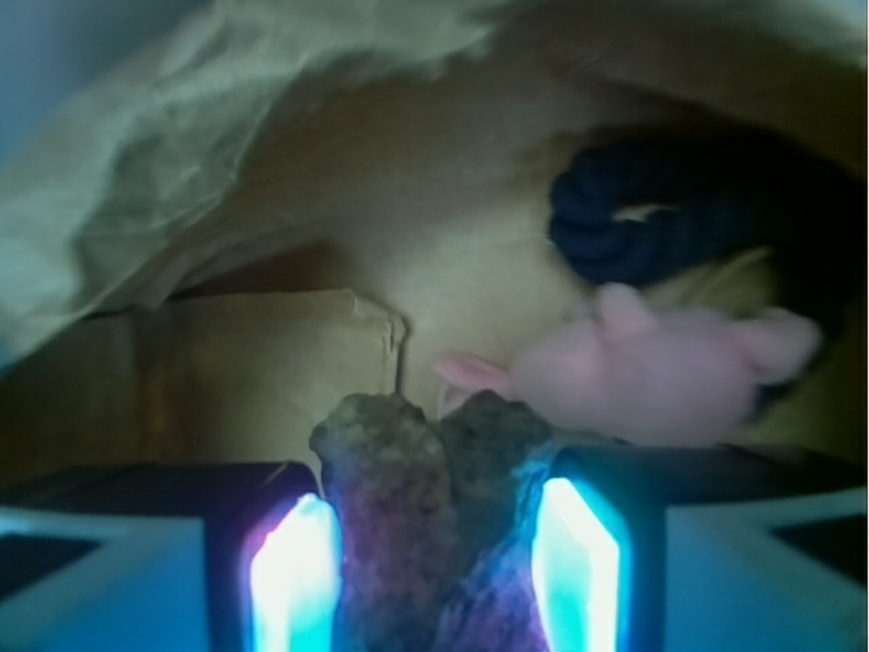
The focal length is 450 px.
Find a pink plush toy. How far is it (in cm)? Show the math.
Pixel: (634, 374)
Endpoints: (614, 436), (636, 291)
Size in pixels = √((636 - 614)² + (436 - 291)²) = 147 px
Actual size ≈ 4.0 cm
Depth = focal length × actual size / size in pixels = 450 × 4.0 / 147 = 12.2 cm
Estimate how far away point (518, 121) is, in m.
0.127
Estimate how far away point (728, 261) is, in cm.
12.2
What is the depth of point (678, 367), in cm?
10.7
